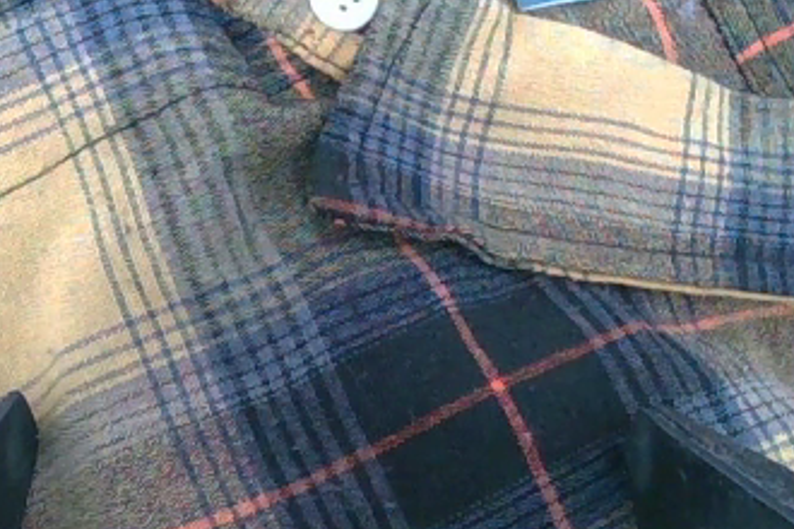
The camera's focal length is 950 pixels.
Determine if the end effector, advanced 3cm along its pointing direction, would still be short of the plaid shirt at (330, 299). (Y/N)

N

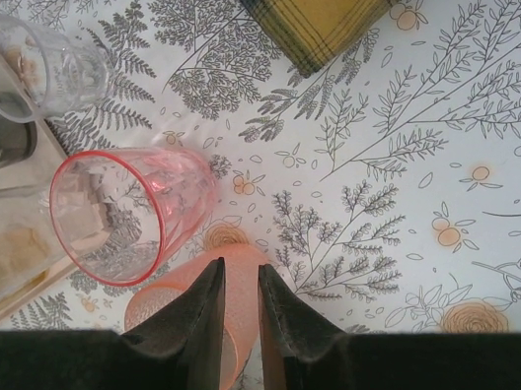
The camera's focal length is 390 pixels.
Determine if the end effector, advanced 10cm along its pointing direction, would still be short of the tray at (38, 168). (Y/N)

Y

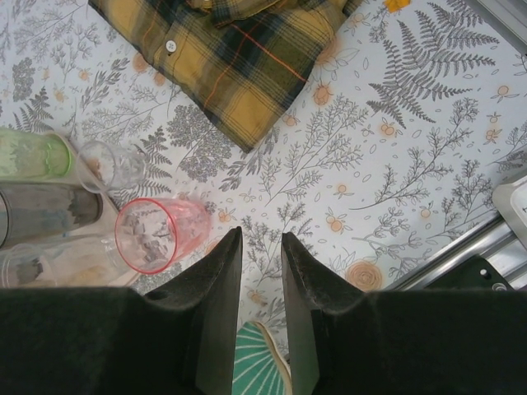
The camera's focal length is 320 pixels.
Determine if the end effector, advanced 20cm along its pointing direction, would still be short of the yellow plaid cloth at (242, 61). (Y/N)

Y

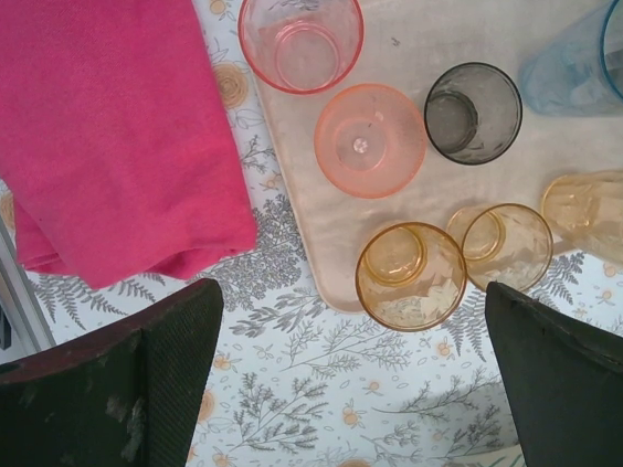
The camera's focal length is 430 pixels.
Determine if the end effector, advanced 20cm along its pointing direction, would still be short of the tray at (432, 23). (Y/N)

Y

